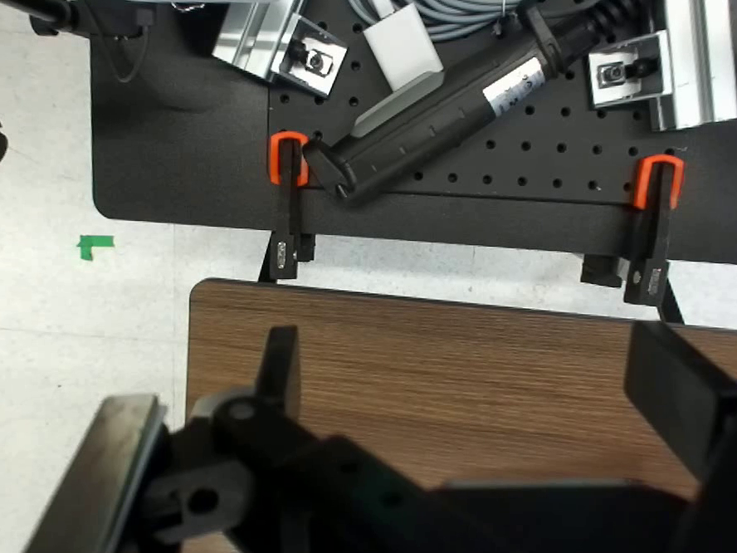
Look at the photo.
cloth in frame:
No.
